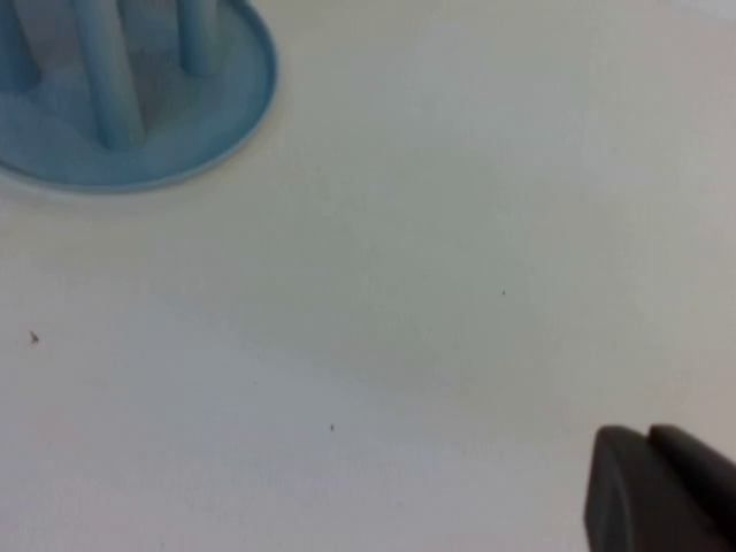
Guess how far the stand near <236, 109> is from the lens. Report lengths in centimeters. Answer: 40.2
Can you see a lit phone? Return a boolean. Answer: False
